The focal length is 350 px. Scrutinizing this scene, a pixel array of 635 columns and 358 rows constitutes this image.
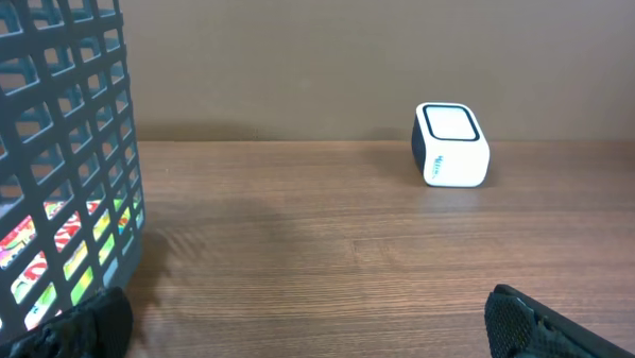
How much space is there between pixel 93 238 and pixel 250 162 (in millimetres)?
315

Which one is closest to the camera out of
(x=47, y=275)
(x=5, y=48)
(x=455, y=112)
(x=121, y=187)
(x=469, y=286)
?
(x=5, y=48)

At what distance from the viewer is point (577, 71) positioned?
0.605m

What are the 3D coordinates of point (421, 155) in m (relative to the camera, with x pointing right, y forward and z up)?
(0.155, 0.520, 0.035)

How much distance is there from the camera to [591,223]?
16.97 inches

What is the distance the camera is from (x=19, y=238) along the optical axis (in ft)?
0.920

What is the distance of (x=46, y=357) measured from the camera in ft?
0.204

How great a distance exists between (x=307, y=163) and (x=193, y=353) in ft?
1.126

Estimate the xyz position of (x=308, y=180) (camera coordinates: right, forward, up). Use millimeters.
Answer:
(-14, 510, -2)

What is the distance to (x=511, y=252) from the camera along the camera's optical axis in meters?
0.383

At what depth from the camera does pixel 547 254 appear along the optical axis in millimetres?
381

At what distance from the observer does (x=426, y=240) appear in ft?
1.303

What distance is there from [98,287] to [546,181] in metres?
0.585

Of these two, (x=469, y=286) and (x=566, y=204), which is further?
(x=566, y=204)

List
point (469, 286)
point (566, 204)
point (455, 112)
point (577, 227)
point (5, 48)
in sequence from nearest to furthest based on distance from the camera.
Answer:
point (5, 48) < point (469, 286) < point (577, 227) < point (566, 204) < point (455, 112)

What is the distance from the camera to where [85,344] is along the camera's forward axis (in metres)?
0.072

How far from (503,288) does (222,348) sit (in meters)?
0.245

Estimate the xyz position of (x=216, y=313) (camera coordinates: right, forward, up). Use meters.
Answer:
(-0.090, 0.300, -0.119)

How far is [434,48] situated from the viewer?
1.867ft

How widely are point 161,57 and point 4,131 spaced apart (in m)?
0.437

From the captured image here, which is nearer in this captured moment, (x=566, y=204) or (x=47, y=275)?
(x=47, y=275)

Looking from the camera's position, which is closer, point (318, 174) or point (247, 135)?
point (318, 174)

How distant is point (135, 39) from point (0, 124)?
0.442m
